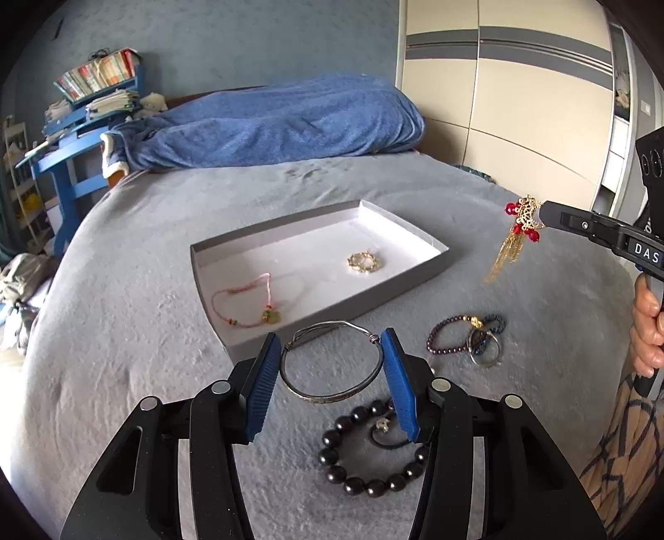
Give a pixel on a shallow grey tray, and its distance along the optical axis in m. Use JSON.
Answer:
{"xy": [233, 249], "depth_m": 0.339}

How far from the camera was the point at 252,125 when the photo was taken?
0.83 metres

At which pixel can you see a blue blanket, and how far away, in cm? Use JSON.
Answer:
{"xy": [282, 121], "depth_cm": 87.0}

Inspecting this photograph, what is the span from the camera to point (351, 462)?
146mm

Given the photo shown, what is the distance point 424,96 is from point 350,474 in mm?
2102

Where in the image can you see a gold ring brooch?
(365, 262)

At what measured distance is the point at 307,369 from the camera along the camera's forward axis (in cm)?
21.1

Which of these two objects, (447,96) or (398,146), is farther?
(447,96)

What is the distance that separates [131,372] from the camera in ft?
0.59

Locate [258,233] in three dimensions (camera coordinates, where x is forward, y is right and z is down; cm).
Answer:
(35.2, -10.5, -5.8)

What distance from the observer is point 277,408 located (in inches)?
7.04

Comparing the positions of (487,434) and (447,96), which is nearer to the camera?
(487,434)

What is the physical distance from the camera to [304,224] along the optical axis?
1.280ft

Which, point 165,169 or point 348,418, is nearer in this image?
point 348,418

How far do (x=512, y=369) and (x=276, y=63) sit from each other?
1.94 m

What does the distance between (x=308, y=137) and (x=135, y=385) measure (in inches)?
38.41

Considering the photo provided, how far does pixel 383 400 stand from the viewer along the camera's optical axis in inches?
7.41

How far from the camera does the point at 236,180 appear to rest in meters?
0.64

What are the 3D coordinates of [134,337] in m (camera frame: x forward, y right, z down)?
(0.214, -0.218, 0.069)

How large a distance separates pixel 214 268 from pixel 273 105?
0.98m

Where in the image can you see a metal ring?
[485,344]

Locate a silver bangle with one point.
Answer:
(332, 366)

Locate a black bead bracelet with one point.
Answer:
(373, 452)
